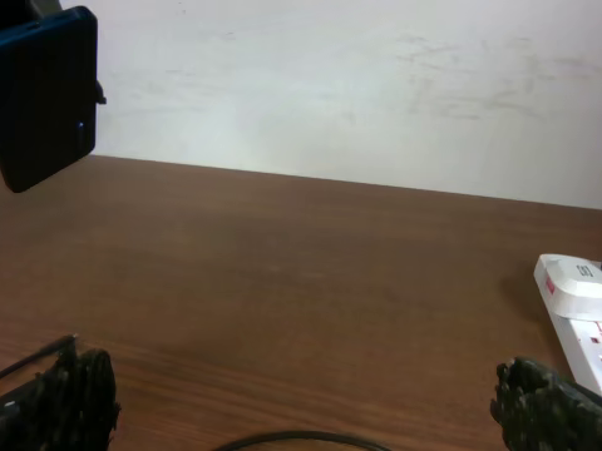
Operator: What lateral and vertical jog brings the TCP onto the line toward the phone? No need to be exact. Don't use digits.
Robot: Sixteen centimetres to the left, six centimetres up.
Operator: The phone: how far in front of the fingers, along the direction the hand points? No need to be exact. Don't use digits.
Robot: Seventeen centimetres.
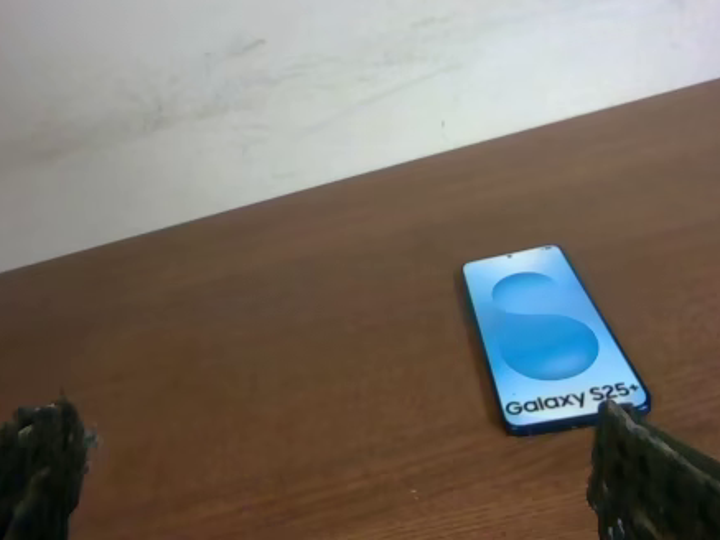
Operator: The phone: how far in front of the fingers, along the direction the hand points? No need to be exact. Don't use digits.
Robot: Seventeen centimetres.
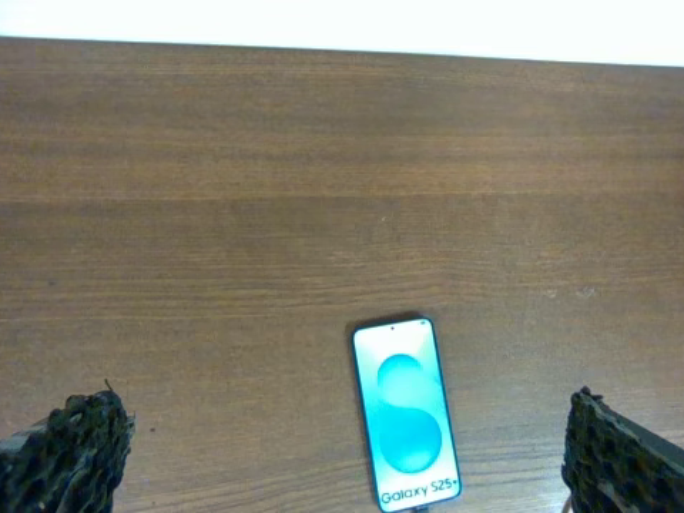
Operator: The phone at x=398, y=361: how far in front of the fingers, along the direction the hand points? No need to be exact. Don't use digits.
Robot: Twenty-six centimetres.
